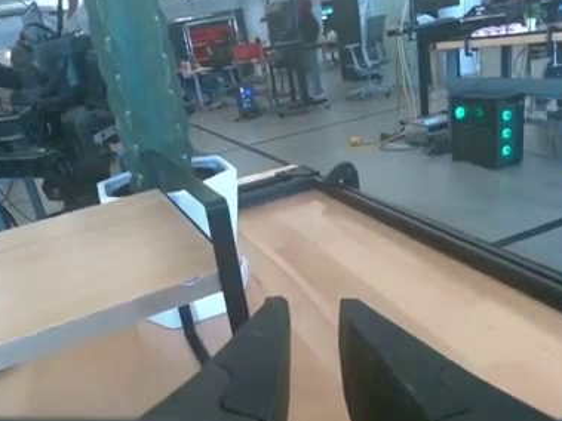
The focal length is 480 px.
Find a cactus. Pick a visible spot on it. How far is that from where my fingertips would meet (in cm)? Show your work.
Where the fingertips would meet: at (319, 328), depth ≈ 10.9 cm
Cactus: at (137, 63), depth ≈ 43.2 cm
Forward = object depth - fingertip depth = 43.2 - 10.9 = 32.3 cm
Right of the fingertips ≈ -13.2 cm
Down from the fingertips ≈ -18.3 cm
Straight-line distance = sqrt(forward^2 + right^2 + down^2) = sqrt(32.3^2 + (-13.2)^2 + (-18.3)^2) = 39.4 cm
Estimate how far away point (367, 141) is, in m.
4.355
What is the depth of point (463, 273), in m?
0.474
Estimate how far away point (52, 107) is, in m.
0.625
